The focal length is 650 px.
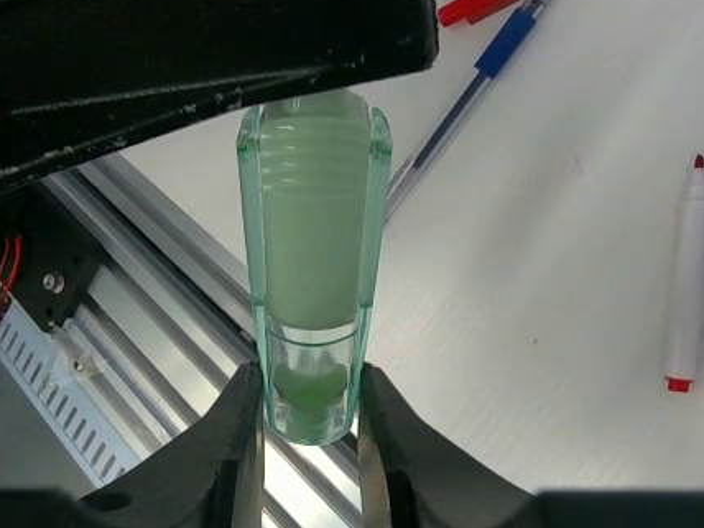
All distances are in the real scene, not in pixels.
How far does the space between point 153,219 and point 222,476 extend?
1.040 ft

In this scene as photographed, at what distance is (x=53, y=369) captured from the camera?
15.90 inches

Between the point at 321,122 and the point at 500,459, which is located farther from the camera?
the point at 500,459

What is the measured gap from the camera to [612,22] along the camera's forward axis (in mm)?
270

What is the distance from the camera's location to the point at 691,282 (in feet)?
0.805

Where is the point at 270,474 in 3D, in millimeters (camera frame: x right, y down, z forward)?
(-42, 107, 322)

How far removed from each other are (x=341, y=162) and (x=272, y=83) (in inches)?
0.85

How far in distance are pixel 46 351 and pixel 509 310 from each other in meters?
0.298

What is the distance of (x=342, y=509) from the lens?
0.303 meters

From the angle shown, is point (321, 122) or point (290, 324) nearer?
point (321, 122)

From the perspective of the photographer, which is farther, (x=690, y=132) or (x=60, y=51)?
(x=690, y=132)

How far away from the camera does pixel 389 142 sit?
0.115m

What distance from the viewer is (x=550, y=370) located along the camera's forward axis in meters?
0.268

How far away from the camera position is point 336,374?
0.143 metres

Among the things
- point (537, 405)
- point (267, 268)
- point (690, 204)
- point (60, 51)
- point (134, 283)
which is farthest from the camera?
point (134, 283)

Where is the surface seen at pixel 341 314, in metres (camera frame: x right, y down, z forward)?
(-0.002, 0.010, 0.131)

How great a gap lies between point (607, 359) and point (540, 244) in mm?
54

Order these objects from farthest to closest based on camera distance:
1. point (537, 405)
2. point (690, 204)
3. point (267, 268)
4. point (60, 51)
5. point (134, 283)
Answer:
point (134, 283)
point (537, 405)
point (690, 204)
point (267, 268)
point (60, 51)

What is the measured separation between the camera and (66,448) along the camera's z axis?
0.393 m

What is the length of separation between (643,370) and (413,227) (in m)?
0.114

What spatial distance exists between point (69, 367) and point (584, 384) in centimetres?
30.2

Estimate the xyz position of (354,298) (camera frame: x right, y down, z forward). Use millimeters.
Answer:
(0, 7, 131)

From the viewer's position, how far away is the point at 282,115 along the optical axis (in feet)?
0.349
